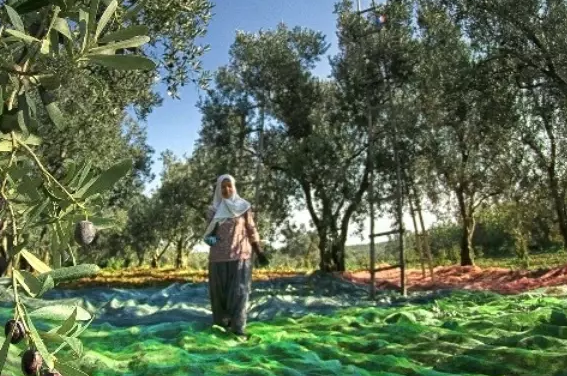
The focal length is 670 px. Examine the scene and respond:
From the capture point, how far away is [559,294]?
452 inches

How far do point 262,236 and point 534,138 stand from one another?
893 cm

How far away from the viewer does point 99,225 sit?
223 cm

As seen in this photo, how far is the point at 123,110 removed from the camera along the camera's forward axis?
15883 millimetres

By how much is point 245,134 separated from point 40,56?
1977cm

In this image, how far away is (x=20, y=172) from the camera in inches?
81.1

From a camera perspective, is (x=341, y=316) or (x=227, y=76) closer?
(x=341, y=316)

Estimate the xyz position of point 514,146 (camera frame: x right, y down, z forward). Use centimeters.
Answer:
(715, -138, 2260)

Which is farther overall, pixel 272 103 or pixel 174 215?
pixel 174 215

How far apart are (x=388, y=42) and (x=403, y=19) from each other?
0.84m

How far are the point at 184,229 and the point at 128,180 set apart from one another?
158 inches

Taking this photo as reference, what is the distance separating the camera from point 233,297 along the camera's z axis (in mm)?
8074

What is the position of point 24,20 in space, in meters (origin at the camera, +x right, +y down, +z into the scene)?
(-0.90, -0.58, 2.22)

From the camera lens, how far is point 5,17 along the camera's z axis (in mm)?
1778

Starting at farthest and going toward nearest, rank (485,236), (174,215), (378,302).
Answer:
(485,236)
(174,215)
(378,302)

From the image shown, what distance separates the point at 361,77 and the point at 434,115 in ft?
9.75

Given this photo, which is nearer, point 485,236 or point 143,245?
point 143,245

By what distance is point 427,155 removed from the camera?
74.6ft

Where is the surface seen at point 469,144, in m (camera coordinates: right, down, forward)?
(5.70, -1.42, 22.18)

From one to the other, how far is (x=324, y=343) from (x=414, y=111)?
15.3m

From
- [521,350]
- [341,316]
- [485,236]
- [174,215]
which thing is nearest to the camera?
[521,350]

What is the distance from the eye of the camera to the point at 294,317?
31.4 feet

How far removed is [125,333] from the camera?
7.34 meters
